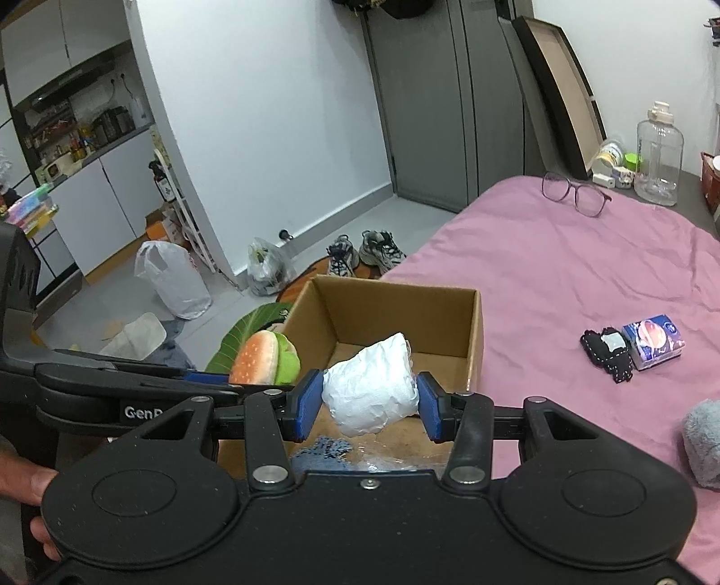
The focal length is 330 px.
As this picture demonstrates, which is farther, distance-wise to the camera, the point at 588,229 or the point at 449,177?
the point at 449,177

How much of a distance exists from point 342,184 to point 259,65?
0.667 m

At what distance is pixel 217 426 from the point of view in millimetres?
84

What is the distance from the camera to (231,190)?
3.735 ft

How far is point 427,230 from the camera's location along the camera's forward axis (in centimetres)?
143.0

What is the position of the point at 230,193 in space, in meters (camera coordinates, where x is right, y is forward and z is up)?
(-0.520, 1.139, 0.389)

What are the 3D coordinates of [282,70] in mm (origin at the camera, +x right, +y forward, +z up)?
(-333, 1048, 869)

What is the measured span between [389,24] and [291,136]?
657 millimetres

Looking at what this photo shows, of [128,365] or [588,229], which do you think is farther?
[588,229]

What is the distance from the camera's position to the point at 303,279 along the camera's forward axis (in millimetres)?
1283

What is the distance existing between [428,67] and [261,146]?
73.7 centimetres

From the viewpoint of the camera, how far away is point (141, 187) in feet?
5.803

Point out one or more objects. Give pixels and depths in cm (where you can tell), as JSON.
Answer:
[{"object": "hamburger", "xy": [263, 358], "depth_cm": 18.1}, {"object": "pink bed", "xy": [563, 266], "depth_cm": 39.2}, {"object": "box", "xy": [477, 324], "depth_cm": 24.4}, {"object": "black glove", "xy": [608, 353], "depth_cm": 27.1}, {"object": "grey-blue fluffy cloth", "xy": [702, 443]}, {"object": "blue tissue pack", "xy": [653, 340], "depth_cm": 26.1}]

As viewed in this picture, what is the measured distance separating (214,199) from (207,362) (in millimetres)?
589

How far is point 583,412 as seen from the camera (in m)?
0.249

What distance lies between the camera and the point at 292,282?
128.1 centimetres

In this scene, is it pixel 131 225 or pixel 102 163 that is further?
pixel 131 225

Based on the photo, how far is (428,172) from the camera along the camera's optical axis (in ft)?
4.848
